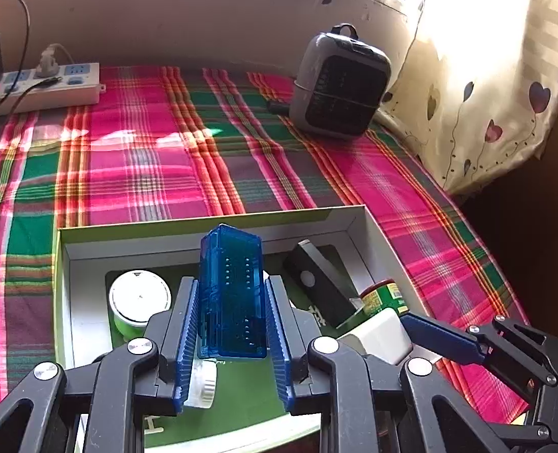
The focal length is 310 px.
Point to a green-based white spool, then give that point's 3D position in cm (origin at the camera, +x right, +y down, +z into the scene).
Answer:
(138, 299), at (-7.5, 4.1, 15.5)

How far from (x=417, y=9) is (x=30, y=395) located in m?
0.709

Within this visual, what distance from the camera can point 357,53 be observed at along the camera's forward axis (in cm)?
32.2

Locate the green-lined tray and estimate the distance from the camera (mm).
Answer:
[66, 266], 168 mm

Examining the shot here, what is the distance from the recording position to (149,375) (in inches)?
2.81

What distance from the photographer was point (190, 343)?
0.297ft

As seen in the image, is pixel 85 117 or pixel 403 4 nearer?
pixel 85 117

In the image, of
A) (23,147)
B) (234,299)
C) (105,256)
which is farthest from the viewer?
(23,147)

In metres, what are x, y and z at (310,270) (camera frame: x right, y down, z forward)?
(0.023, 0.032, 0.226)

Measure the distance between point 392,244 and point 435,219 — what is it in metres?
0.113

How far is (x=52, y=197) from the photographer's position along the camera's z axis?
0.666 ft

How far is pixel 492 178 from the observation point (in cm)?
56.8

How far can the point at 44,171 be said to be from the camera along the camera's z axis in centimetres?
21.4

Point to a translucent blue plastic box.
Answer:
[231, 292]

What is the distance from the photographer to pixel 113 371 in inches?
2.56

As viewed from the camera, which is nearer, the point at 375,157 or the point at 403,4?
the point at 375,157

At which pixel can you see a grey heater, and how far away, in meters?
[339,86], 0.349 meters

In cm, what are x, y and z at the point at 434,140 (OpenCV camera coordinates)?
(32.2, -16.5, 56.4)

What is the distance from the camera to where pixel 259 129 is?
37.0 cm

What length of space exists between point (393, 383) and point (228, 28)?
0.513m

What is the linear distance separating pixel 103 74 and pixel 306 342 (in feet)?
1.427
